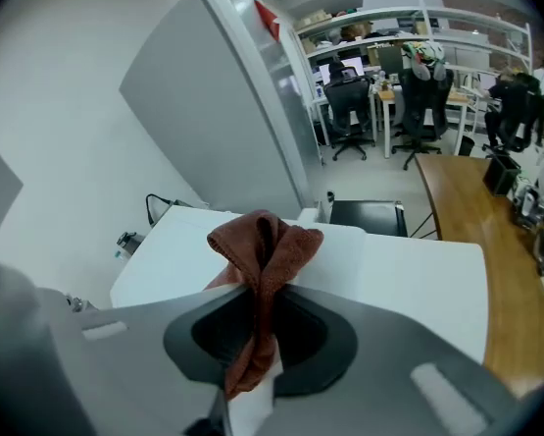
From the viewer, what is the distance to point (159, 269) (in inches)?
8.61

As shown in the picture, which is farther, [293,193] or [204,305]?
[293,193]

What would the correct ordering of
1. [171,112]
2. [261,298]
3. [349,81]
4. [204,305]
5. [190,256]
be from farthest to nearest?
1. [349,81]
2. [171,112]
3. [190,256]
4. [261,298]
5. [204,305]

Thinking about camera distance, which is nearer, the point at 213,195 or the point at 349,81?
the point at 213,195

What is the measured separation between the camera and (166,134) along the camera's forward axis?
1.484ft

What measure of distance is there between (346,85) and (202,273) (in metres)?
2.07

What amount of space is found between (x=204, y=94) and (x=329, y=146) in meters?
2.40

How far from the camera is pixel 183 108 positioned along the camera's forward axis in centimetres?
36.1

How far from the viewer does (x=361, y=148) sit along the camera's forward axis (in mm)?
1790

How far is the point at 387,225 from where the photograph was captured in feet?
2.02

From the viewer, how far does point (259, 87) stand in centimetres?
28.3

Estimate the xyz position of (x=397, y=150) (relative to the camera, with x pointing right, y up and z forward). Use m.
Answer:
(1.743, 0.901, 1.582)

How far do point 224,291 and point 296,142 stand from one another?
0.41 meters

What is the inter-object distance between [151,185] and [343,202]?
103.5 cm

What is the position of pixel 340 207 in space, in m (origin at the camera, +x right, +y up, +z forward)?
(0.386, 0.055, 0.791)

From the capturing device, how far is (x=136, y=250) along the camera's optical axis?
0.31 m

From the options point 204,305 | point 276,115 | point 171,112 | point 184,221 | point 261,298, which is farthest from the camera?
point 171,112

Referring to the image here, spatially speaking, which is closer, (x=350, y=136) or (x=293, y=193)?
(x=293, y=193)

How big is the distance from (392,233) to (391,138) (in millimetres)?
2088

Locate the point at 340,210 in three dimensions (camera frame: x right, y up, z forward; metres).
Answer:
(0.380, 0.038, 0.780)

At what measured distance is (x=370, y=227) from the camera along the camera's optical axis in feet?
2.14

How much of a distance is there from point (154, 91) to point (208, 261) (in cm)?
58.7

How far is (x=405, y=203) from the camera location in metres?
1.17
